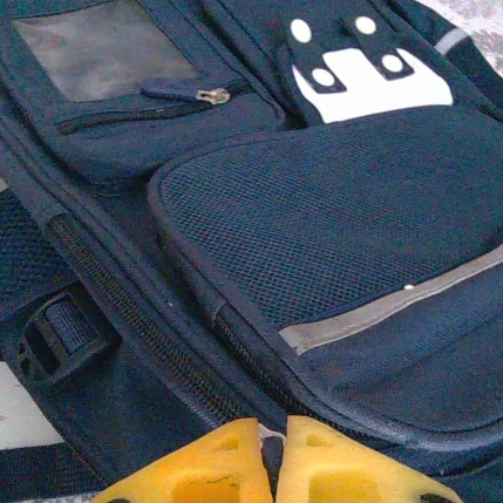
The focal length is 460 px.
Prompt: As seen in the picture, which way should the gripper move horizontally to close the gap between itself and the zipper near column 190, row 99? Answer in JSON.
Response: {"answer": "left"}

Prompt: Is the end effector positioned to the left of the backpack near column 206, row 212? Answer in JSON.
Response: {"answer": false}

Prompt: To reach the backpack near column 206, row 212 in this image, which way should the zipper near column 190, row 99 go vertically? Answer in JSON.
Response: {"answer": "down"}

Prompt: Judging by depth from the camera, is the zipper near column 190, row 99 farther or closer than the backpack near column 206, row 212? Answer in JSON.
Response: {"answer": "farther"}

